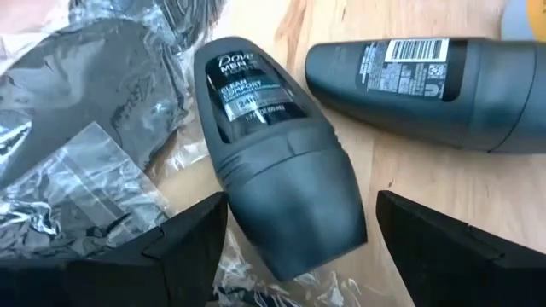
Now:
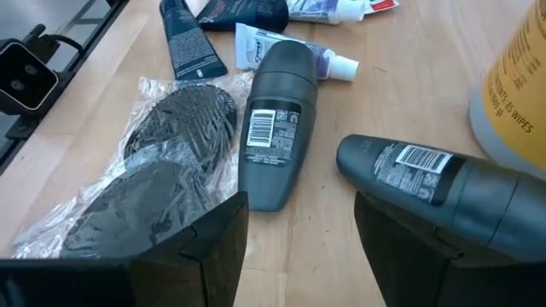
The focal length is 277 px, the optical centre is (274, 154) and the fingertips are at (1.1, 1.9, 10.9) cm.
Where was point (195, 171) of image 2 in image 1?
[166, 39]
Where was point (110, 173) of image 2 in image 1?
[48, 24]
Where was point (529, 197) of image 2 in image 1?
out of view
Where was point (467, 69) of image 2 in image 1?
out of view
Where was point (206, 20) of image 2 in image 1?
out of view
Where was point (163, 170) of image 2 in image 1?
[122, 31]
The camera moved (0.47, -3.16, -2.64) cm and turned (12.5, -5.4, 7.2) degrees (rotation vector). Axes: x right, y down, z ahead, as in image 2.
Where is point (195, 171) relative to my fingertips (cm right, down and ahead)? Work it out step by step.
Same point in image 1: (166, 39)
Lens distortion: small
Corrected for the turn = (166, 39) rotated by (-12.5, 5.4, -7.2) degrees = (192, 119)
Parallax in y = 119 - 171 = -52 px
Pixels from centre = 119 - 154 = -35 px
Depth = (focal length * move down - pixels from centre * move ahead) / parallax = (277 * (-3.16) - (-35) * (-2.64)) / (-52) = (-875.32 - 92.4) / (-52) = -967.72 / (-52) = 18.6 cm
Right of the camera = (x - centre x) * depth / focal length = (195 - 274) * 18.6 / 277 = -5.3 cm
Down from the camera = (y - centre y) * depth / focal length = (171 - 154) * 18.6 / 277 = 1.1 cm
From the fingertips = (right, down, depth) - fingertips = (-5.3, 1.1, 18.6) - (1.1, 1.9, 10.9) = (-6.4, -0.8, 7.7) cm
Between the fingers? no
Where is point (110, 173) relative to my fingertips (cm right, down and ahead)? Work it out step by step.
Same point in image 1: (48, 24)
Lens distortion: small
Corrected for the turn = (48, 24) rotated by (-12.5, 5.4, -7.2) degrees = (91, 121)
Parallax in y = 121 - 173 = -52 px
Pixels from centre = 121 - 154 = -33 px
Depth = (focal length * move down - pixels from centre * move ahead) / parallax = (277 * (-3.16) - (-33) * (-2.64)) / (-52) = (-875.32 - 87.12) / (-52) = -962.44 / (-52) = 18.5 cm
Right of the camera = (x - centre x) * depth / focal length = (110 - 274) * 18.5 / 277 = -11.0 cm
Down from the camera = (y - centre y) * depth / focal length = (173 - 154) * 18.5 / 277 = 1.3 cm
From the fingertips = (right, down, depth) - fingertips = (-11.0, 1.3, 18.5) - (1.1, 1.9, 10.9) = (-12.1, -0.6, 7.6) cm
Between the fingers? no
